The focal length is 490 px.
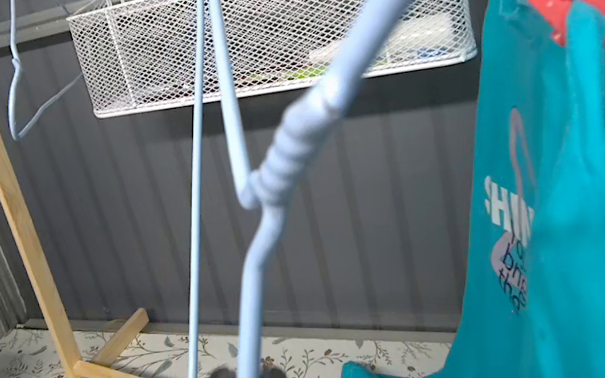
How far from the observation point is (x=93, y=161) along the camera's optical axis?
70.7 centimetres

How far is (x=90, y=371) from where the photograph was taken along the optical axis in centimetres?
65.7

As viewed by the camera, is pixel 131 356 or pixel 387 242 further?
pixel 131 356

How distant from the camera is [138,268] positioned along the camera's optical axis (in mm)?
778

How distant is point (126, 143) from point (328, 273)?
1.081ft

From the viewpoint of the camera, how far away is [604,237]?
119mm

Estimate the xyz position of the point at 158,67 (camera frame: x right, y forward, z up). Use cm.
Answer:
(-14.6, 47.0, 11.5)

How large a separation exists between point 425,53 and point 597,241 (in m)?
0.324

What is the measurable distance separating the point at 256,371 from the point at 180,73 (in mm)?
422

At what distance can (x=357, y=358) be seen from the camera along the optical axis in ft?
2.140

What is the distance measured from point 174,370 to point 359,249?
29.3 centimetres

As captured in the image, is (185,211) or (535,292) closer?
(535,292)

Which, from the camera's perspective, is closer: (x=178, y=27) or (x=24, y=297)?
(x=178, y=27)

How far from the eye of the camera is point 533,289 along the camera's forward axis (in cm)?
14.5

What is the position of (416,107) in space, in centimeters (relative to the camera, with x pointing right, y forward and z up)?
(12.5, 56.2, 8.9)

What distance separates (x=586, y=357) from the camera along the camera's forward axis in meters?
0.125

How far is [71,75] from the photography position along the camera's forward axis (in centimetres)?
65.0

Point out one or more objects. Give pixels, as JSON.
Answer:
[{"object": "pale blue wire hanger", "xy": [303, 150]}]
